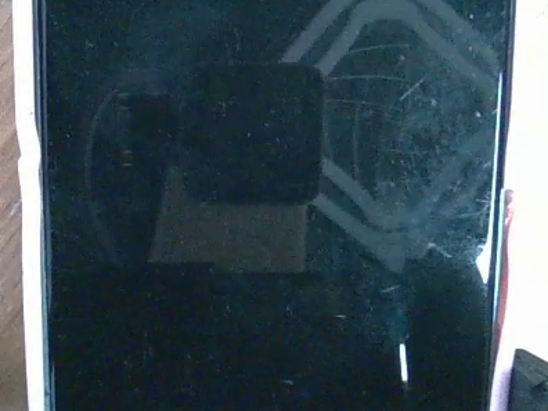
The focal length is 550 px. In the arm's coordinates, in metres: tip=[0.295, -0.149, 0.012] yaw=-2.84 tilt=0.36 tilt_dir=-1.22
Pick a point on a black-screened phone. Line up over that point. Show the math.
Black-screened phone: pixel (270, 173)
Spot straight below the gripper: (230, 388)
Offset right in the picture ≈ 0.007 m
Offset up in the picture ≈ 0.038 m
Picture right, in the arm's axes = (cos(yaw), sin(yaw)) = (cos(-2.84), sin(-2.84)) = (-0.955, -0.297)
Picture up, in the arm's axes = (-sin(yaw), cos(yaw)) = (0.297, -0.955)
Move = offset right × picture right + offset up × picture up = 0.007 × (-0.955, -0.297) + 0.038 × (0.297, -0.955) = (0.005, -0.038) m
Target = tip + move = (0.295, -0.149) + (0.005, -0.038) = (0.300, -0.187) m
Distance to move = √(0.005² + (-0.038)²) = 0.038 m
Lined up before the move (within 0.02 m)? 0.038 ≥ 0.02, so no
